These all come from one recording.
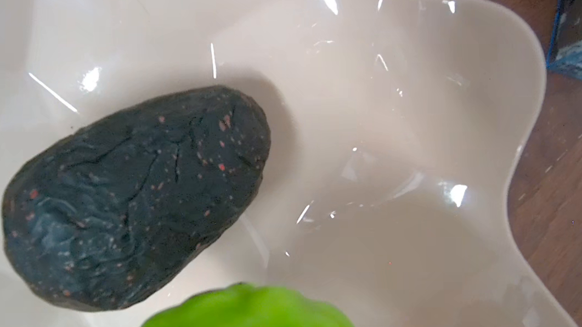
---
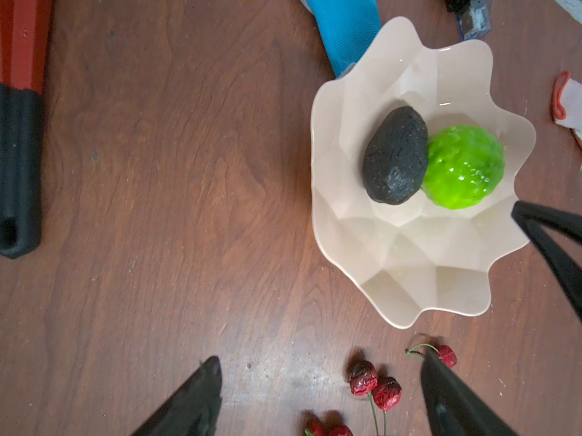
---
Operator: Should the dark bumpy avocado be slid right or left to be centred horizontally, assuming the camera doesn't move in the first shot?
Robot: right
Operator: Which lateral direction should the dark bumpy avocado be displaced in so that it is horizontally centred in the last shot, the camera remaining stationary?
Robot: left
